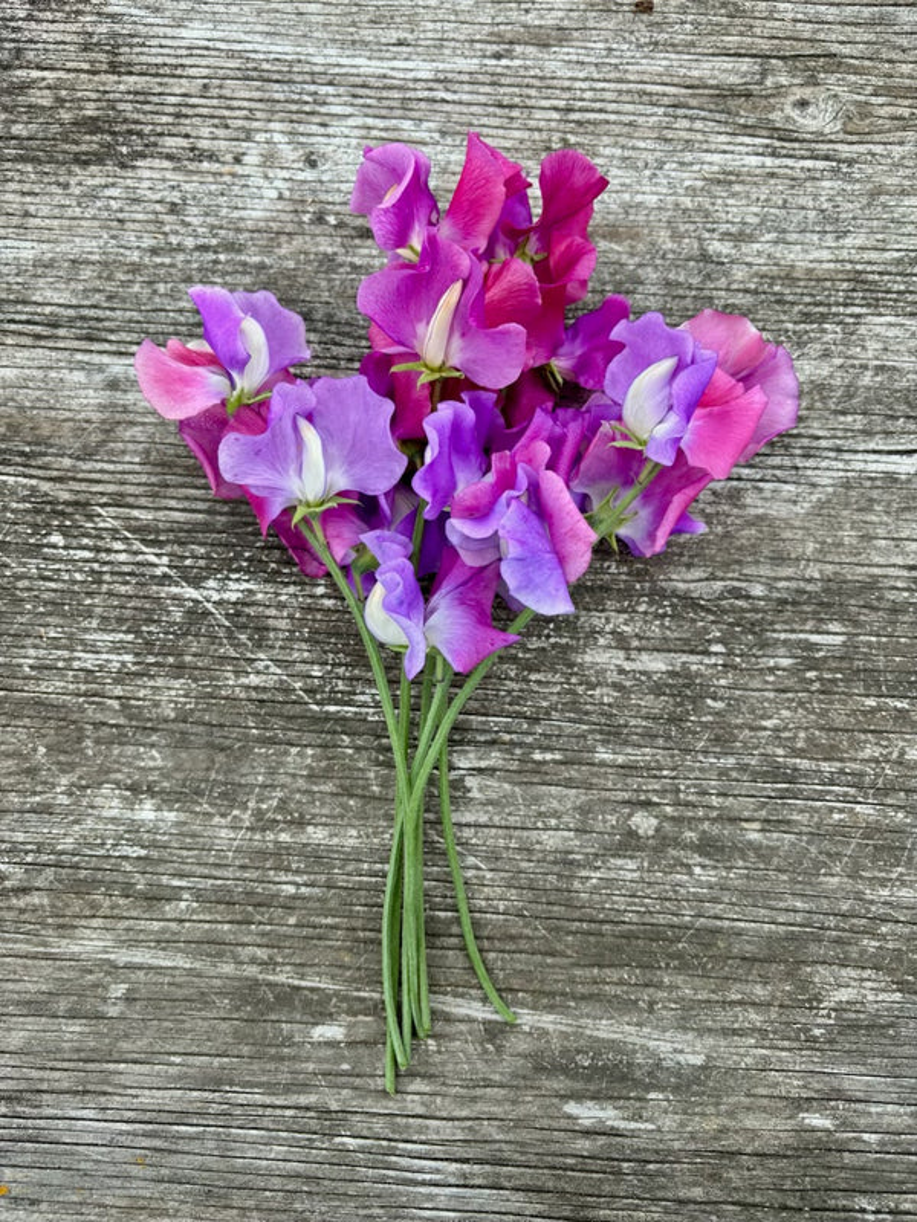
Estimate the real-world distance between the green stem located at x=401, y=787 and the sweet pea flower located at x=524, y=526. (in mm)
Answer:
83 mm
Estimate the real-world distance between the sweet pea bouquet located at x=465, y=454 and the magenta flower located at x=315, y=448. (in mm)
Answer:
35 mm
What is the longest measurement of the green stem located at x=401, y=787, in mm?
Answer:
137 mm
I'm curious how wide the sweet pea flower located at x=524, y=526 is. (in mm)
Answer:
39 mm
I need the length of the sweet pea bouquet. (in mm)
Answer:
220 mm
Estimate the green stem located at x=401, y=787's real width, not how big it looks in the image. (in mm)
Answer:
4 mm
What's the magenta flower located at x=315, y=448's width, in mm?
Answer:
41 mm
